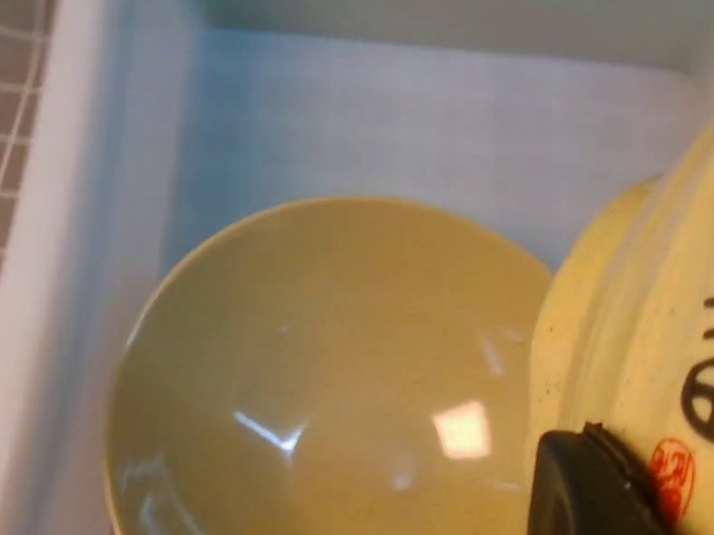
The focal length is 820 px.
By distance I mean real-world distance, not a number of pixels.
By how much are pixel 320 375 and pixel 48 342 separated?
0.476ft

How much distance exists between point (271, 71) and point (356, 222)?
0.669 ft

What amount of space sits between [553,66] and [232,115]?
0.724ft

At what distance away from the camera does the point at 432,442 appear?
1.328ft

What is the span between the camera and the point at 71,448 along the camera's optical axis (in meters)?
0.332

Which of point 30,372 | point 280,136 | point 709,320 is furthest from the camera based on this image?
point 280,136

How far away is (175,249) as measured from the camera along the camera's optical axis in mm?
470

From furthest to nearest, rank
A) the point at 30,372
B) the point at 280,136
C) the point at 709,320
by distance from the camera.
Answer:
the point at 280,136 → the point at 30,372 → the point at 709,320

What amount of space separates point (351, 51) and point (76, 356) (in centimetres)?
30.8

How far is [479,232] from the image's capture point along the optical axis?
0.377m

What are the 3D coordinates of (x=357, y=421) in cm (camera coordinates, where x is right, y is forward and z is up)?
(0.0, 40.8, -7.7)

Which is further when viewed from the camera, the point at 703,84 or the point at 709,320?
the point at 703,84

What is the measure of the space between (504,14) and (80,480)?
0.387m

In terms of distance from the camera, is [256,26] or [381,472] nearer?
[381,472]

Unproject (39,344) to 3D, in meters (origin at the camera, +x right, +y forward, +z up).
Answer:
(-0.117, 0.297, -0.028)

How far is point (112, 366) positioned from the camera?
369 millimetres

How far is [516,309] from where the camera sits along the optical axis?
1.270 ft

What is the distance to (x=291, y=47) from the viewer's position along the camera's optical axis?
552 mm

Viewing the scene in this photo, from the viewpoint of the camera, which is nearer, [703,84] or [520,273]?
[520,273]

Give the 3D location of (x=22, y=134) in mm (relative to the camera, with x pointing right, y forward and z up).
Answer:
(-205, 496, 82)

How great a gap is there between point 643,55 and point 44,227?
1.391ft

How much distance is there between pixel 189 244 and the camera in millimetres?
474

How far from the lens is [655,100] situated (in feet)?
1.862
